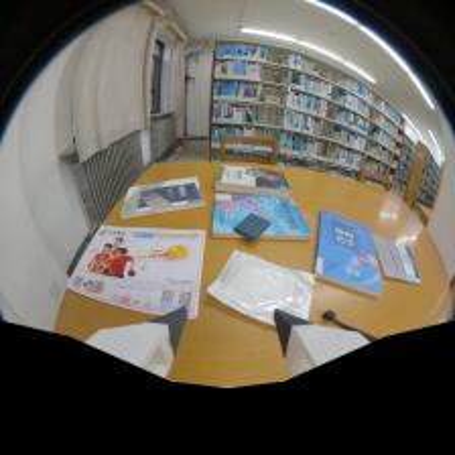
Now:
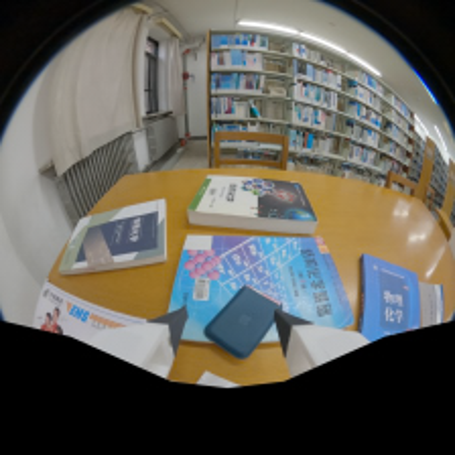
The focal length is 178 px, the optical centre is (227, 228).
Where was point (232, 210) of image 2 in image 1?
[241, 182]
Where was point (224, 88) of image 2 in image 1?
[225, 95]
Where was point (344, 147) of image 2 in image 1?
[331, 150]
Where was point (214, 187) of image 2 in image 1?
[228, 171]
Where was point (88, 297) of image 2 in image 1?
[153, 225]
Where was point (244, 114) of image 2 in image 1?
[241, 119]
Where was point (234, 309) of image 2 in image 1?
[247, 220]
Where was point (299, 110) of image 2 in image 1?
[291, 117]
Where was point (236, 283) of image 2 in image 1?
[246, 213]
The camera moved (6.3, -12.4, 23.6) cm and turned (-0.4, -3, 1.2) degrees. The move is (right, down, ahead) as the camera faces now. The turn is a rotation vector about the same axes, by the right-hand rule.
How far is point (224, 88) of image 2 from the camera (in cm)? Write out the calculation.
Same point in image 1: (225, 95)
Lens distortion: too large to triangulate
Depth: about 149.9 cm
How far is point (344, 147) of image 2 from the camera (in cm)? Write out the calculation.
Same point in image 1: (331, 150)
Lens distortion: too large to triangulate
Depth: about 194.8 cm
